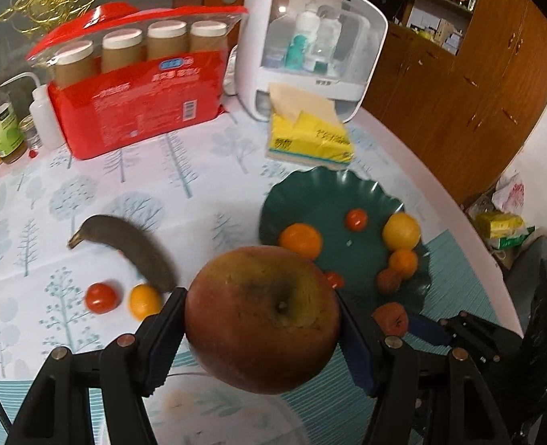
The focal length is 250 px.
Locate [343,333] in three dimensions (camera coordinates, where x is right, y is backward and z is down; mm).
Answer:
(29, -92, 45)

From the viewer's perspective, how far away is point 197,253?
10.27 inches

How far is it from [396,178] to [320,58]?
0.861 feet

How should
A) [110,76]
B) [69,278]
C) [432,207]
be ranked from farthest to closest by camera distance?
[432,207], [110,76], [69,278]

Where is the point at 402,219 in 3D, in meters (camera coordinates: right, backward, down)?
(0.168, -0.290, -0.005)

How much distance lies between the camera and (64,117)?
226 millimetres

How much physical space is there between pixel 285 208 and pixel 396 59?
1.94 m

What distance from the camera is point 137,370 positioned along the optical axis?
0.193 feet

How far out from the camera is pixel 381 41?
34.8cm

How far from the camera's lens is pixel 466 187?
130.0cm

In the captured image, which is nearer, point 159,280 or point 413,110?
point 159,280

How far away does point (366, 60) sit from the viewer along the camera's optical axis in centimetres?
38.7

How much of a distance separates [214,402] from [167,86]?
39.8cm

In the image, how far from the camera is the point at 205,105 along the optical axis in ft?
1.24

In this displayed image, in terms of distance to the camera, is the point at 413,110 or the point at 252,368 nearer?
the point at 252,368

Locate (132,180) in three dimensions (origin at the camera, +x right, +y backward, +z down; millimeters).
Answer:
(-196, -303, -60)

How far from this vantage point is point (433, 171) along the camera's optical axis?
5.005 feet

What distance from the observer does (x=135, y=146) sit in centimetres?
34.4

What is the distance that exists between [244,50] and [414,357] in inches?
18.15

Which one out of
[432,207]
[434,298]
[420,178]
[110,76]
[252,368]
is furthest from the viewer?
[420,178]

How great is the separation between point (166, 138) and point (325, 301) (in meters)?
0.38

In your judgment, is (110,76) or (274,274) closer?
(274,274)

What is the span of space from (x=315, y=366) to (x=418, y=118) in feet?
6.42
